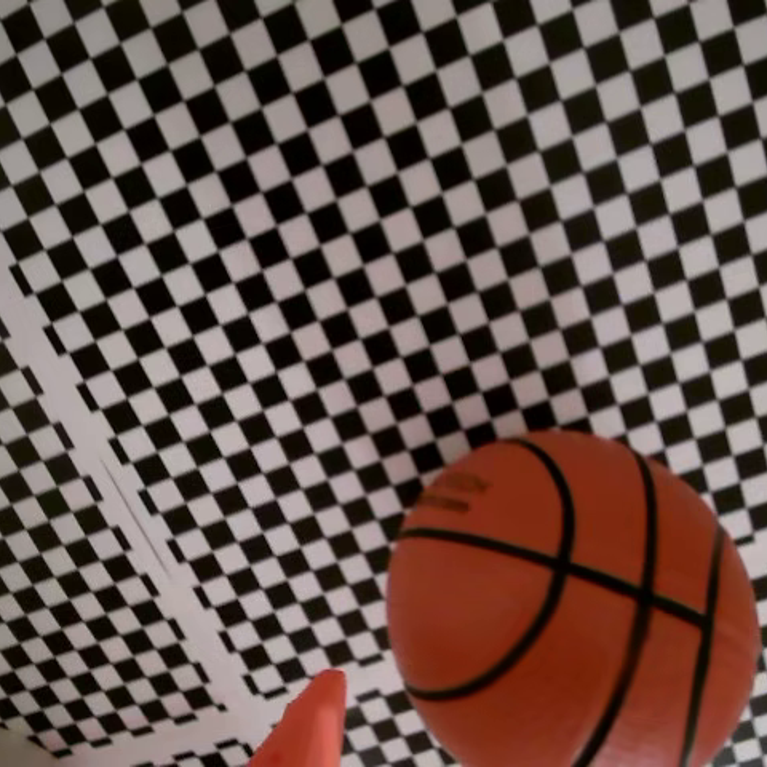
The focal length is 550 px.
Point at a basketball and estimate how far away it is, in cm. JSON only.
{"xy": [569, 600], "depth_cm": 7.6}
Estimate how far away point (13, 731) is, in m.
0.149
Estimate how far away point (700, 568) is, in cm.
7.9
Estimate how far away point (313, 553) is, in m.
0.132
